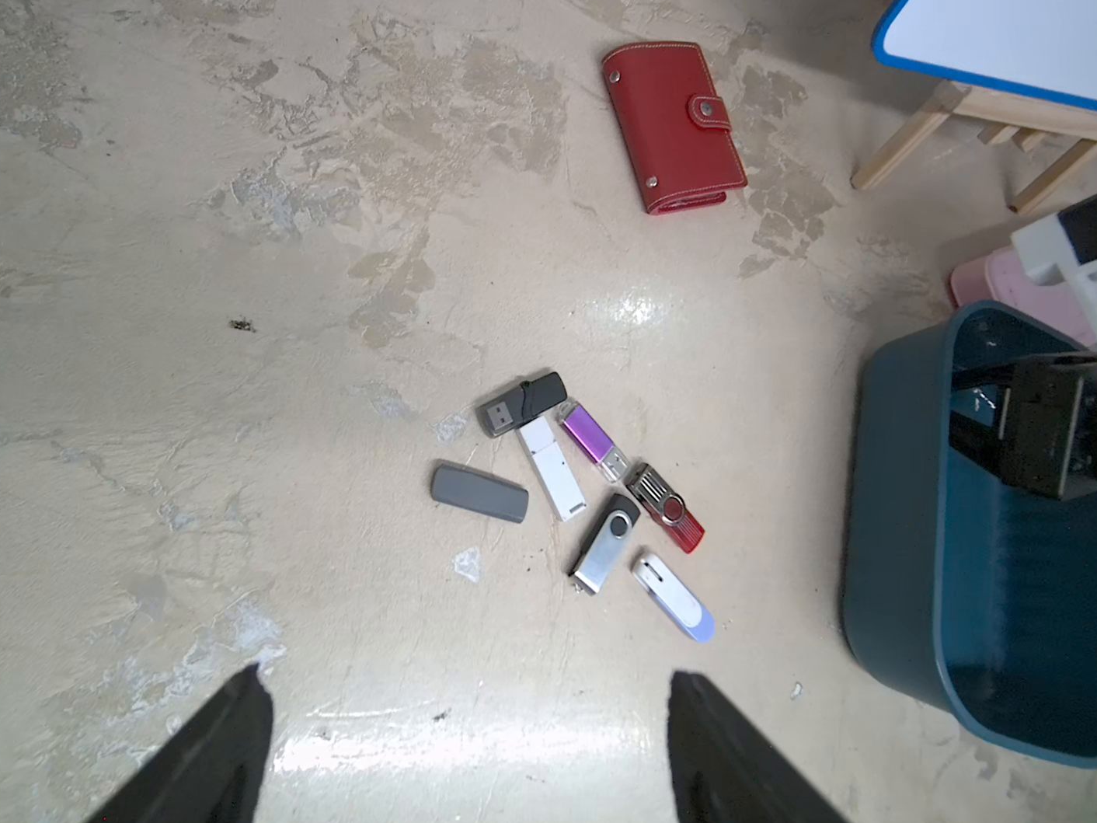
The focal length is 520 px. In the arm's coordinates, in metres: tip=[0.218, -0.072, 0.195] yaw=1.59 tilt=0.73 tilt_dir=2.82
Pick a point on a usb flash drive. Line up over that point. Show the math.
Usb flash drive: at (583, 427)
Where the gripper would land: (375, 588)
Gap right in the image ≈ 0.117 m
Gap up in the image ≈ 0.083 m
Image right, in the arm's axes = (cos(yaw), sin(yaw)) = (cos(1.59), sin(1.59)) = (-0.019, 1.000)
Image up, in the arm's axes = (-sin(yaw), cos(yaw)) = (-1.000, -0.019)
Move = gap right × image right + gap up × image up = 0.117 × (-0.019, 1.000) + 0.083 × (-1.000, -0.019) = (-0.085, 0.115) m
Goal = tip + move = (0.218, -0.072) + (-0.085, 0.115) = (0.133, 0.043) m
Distance to move = √((-0.085)² + 0.115²) = 0.143 m
Already lined up (within 0.02 m)? 0.143 ≥ 0.02, so no
